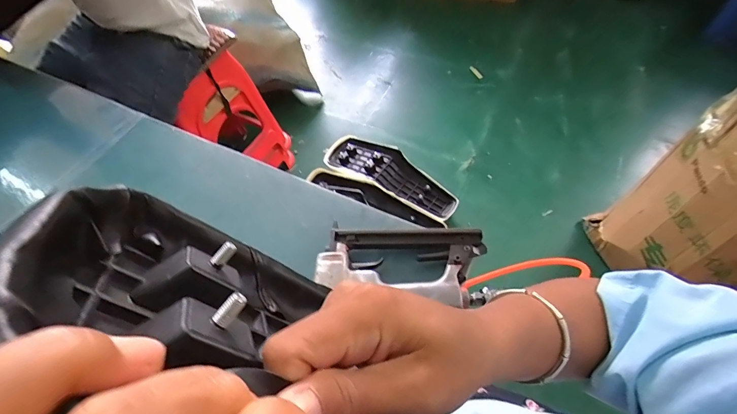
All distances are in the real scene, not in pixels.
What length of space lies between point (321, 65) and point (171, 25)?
101.7cm

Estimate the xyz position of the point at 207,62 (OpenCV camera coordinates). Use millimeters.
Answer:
(-462, -414, 1039)

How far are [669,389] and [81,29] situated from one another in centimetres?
135.4

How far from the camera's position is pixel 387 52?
1882 millimetres

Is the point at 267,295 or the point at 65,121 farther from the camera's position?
the point at 65,121

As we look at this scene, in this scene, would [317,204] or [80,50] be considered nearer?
[317,204]

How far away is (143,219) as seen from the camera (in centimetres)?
19.4

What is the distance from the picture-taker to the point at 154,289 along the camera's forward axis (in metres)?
0.16

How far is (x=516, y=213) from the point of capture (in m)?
1.46

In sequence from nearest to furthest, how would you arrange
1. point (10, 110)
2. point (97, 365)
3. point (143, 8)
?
1. point (97, 365)
2. point (10, 110)
3. point (143, 8)

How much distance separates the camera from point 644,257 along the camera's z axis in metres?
0.98

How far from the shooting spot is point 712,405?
0.19 m

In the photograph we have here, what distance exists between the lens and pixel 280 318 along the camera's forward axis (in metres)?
0.23

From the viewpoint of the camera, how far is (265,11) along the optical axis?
1.57 meters

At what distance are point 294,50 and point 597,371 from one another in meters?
1.64

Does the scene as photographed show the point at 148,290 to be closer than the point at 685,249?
Yes

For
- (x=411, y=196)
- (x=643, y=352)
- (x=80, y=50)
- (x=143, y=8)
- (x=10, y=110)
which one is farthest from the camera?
(x=411, y=196)

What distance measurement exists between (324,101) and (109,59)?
0.96 m

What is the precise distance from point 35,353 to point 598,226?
142.5 centimetres

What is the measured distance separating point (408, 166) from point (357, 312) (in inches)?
48.81

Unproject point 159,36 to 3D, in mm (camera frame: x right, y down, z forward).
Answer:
(-529, -431, 916)

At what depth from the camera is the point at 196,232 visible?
0.21 meters

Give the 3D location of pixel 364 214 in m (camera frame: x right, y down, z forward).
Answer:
(-0.006, 0.011, 0.488)
